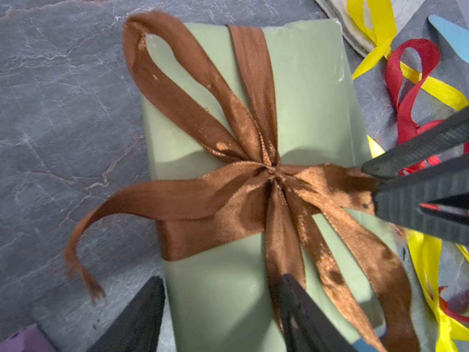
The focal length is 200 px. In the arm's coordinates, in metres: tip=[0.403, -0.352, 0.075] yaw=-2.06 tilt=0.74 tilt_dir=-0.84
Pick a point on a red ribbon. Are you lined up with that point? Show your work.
Red ribbon: pixel (410, 130)
Going straight down, the gripper lands at: (216, 287)
Offset right in the picture ≈ 0.231 m
Offset up in the picture ≈ 0.118 m
Picture right, in the arm's axes = (cos(yaw), sin(yaw)) = (cos(-2.06), sin(-2.06)) = (-0.470, -0.883)
Picture up, in the arm's axes = (-sin(yaw), cos(yaw)) = (0.883, -0.470)
Move = offset right · picture right + offset up · picture up = 0.231 · (-0.470, -0.883) + 0.118 · (0.883, -0.470) = (-0.004, -0.259) m
Goal = tip + move = (0.403, -0.352) + (-0.004, -0.259) = (0.399, -0.611) m
Distance to move = √((-0.004)² + (-0.259)²) = 0.259 m
Lined up (within 0.02 m)? 0.259 ≥ 0.02, so no
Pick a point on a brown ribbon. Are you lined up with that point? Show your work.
Brown ribbon: pixel (258, 195)
Going straight down, the gripper lands at: (216, 287)
Offset right in the picture ≈ 0.017 m
Offset up in the picture ≈ 0.040 m
Picture right, in the arm's axes = (cos(yaw), sin(yaw)) = (cos(-2.06), sin(-2.06)) = (-0.470, -0.883)
Picture up, in the arm's axes = (-sin(yaw), cos(yaw)) = (0.883, -0.470)
Move = offset right · picture right + offset up · picture up = 0.017 · (-0.470, -0.883) + 0.040 · (0.883, -0.470) = (0.027, -0.034) m
Goal = tip + move = (0.403, -0.352) + (0.027, -0.034) = (0.430, -0.386) m
Distance to move = √(0.027² + (-0.034)²) = 0.043 m
Lined up (within 0.02 m)? 0.043 ≥ 0.02, so no
